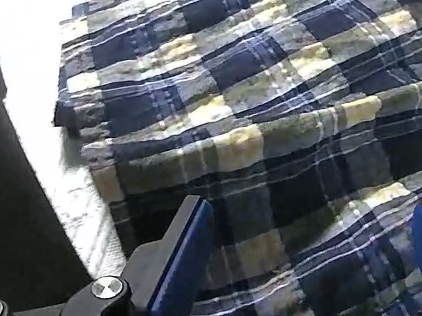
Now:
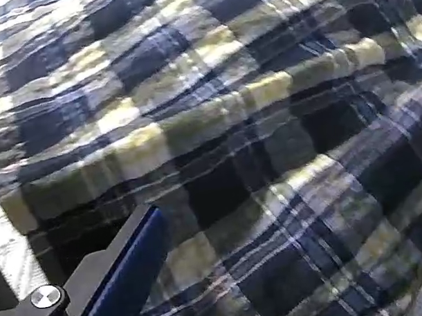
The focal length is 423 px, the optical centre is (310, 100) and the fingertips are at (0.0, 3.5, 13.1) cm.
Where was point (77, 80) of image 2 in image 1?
[166, 69]
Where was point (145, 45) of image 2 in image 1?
[239, 47]
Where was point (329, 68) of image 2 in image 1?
[413, 98]
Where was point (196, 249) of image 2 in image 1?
[267, 243]
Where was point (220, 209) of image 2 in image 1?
[297, 211]
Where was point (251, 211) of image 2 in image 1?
[325, 218]
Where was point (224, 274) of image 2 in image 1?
[288, 270]
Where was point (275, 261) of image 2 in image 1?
[337, 265]
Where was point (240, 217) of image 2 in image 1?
[314, 222]
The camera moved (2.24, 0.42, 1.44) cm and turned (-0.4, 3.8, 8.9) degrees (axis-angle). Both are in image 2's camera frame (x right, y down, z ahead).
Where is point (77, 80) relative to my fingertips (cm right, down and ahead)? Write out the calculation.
Match in image 1: (166, 69)
Lens distortion: too large to triangulate
Depth ≈ 15.7 cm
Right of the camera ≈ -9.7 cm
Down from the camera ≈ -0.8 cm
From the fingertips = (right, down, depth) − fingertips = (-9.7, -0.8, 15.7) − (0.0, 3.5, 13.1) = (-9.7, -4.3, 2.6) cm
Between the fingers? no
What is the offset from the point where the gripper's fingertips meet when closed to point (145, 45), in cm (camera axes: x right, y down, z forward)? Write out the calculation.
Match in image 1: (239, 47)
Lens distortion: too large to triangulate
Depth ≈ 16.6 cm
Right of the camera ≈ -6.9 cm
Down from the camera ≈ -2.3 cm
From the fingertips = (right, down, depth) − fingertips = (-6.9, -2.3, 16.6) − (0.0, 3.5, 13.1) = (-6.9, -5.8, 3.5) cm
Between the fingers? no
